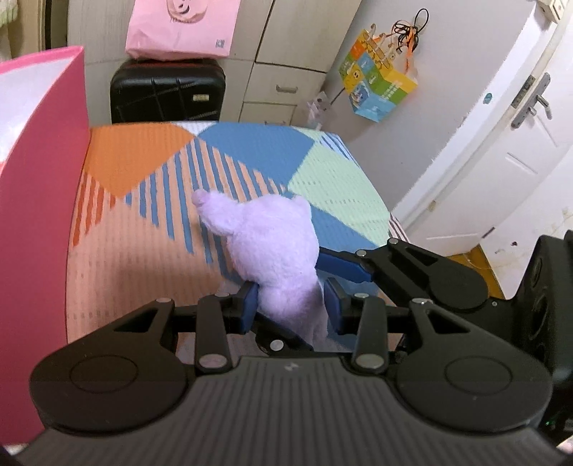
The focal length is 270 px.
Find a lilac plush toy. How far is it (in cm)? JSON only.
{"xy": [269, 232], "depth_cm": 14.5}
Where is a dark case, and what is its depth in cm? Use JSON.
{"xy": [150, 89], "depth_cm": 60.5}
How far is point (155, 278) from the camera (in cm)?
17.5
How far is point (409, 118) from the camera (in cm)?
71.5
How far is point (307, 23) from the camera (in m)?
0.810
